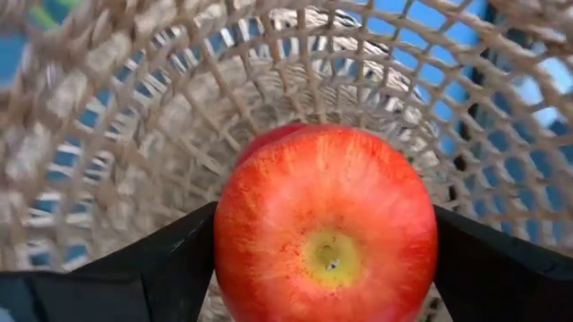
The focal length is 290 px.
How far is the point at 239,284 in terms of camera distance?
78 millimetres

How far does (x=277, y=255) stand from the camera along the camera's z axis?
0.08 metres

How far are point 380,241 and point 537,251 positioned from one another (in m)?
0.03

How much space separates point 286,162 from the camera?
80 millimetres

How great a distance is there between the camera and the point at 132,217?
196mm

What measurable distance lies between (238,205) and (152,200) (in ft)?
0.48

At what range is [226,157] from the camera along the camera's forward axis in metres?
0.22

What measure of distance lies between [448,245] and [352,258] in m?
0.03

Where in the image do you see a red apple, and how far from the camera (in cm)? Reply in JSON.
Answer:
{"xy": [326, 236], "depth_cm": 7.9}

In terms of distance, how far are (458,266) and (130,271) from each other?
8.2cm

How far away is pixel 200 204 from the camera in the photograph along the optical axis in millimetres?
213

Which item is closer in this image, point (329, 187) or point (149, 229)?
point (329, 187)

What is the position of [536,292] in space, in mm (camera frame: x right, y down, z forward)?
(50, 26, 58)

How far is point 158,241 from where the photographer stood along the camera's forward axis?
0.233 ft

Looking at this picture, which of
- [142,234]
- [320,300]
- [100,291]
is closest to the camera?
[100,291]

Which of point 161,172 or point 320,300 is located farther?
point 161,172

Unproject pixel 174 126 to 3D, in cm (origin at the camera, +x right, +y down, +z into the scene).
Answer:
(-8.2, -2.6, 20.8)

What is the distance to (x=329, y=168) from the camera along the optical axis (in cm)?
7.9
